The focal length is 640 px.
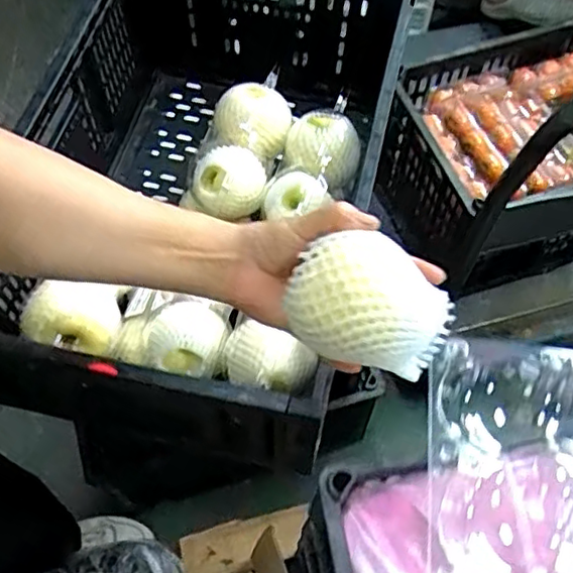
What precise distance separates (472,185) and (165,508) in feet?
2.69

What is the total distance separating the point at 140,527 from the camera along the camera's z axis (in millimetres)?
1146

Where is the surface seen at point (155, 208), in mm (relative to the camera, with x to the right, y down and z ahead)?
(-90, -54, 445)

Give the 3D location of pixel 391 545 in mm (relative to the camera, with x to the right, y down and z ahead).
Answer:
(82, 202, 493)

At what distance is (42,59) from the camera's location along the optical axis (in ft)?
6.90

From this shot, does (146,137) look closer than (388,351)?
No

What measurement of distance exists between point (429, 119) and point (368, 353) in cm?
80.8

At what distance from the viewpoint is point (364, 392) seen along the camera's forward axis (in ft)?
3.40

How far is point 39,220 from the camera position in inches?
16.45

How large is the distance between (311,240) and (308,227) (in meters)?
0.01

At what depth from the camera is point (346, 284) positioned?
391 millimetres

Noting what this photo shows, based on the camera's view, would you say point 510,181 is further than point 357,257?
Yes

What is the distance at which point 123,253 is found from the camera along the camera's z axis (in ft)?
1.43

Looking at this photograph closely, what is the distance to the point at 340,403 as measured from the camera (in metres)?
1.04

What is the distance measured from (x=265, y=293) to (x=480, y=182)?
675 millimetres

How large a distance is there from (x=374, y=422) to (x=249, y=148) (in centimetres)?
50.6

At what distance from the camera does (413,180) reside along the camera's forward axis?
3.874ft

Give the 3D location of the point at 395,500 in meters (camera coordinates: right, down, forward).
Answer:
(0.090, 0.175, 0.518)

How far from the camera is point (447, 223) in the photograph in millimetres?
1090

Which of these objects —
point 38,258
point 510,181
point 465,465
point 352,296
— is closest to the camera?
point 352,296

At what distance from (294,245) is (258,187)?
13.87 inches

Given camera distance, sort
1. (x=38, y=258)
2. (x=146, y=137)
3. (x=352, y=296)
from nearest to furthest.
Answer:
(x=352, y=296) < (x=38, y=258) < (x=146, y=137)

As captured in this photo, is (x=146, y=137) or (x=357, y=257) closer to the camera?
(x=357, y=257)
